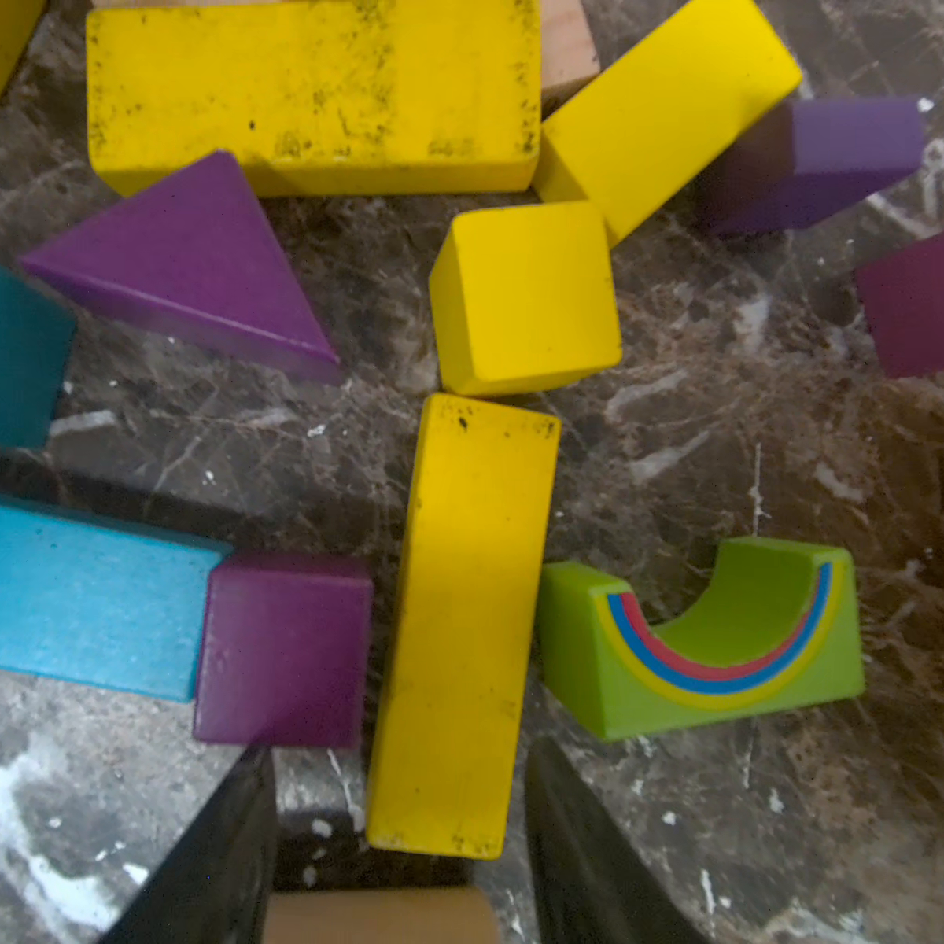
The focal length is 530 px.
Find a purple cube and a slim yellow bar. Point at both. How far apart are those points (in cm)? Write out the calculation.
Purple cube: pixel (289, 604), depth ≈ 9.5 cm
Slim yellow bar: pixel (488, 450), depth ≈ 11.4 cm
Offset in the image plane ≈ 4.7 cm
Depth offset = 11.4 − 9.5 = 1.9 cm
Distance = √(offset in the image plane² + depth offset²) = √(4.7² + 1.9²) = 5.1 cm
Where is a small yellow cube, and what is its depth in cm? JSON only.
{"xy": [520, 286], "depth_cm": 10.0}
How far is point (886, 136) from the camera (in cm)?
10.9
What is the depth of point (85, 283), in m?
0.091
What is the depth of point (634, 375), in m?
0.134
